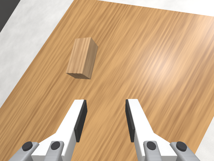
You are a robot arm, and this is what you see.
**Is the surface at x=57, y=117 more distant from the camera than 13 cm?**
yep

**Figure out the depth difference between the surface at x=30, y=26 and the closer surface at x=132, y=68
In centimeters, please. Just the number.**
18.7

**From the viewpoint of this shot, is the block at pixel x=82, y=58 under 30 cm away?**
yep

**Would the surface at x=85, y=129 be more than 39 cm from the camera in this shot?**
nope

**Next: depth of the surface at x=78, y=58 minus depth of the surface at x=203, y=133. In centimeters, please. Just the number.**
7.5

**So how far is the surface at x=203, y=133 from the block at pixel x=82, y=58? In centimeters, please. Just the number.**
21.5

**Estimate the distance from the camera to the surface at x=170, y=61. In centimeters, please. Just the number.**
19.5

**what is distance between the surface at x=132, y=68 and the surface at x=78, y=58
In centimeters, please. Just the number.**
10.4

